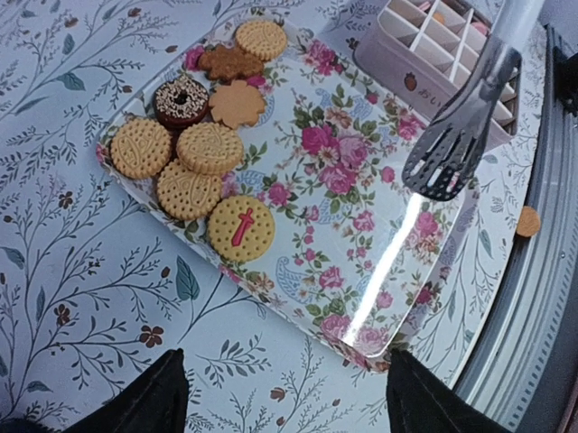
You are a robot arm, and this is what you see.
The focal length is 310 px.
### Which way should a virtual pan shift the view, right or left, so that the round golden cookie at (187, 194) drifts toward the edge?
right

### Turning the picture 90 degrees anticlockwise into portrait, which half would hold the round golden cookie, the top or bottom?
bottom

